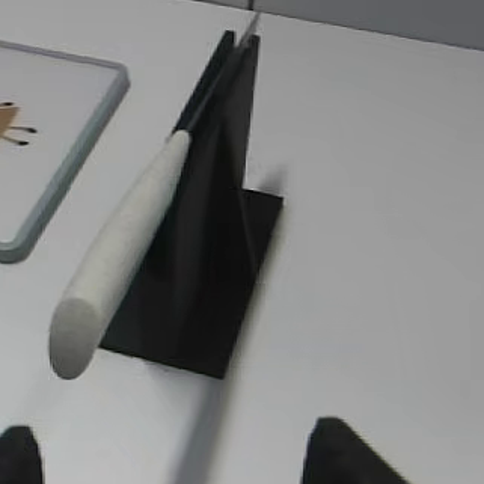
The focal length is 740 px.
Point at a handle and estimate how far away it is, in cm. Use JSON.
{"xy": [92, 299], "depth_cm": 26.2}
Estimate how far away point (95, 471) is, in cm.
38.4
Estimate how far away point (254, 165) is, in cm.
53.5
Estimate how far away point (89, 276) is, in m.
0.267
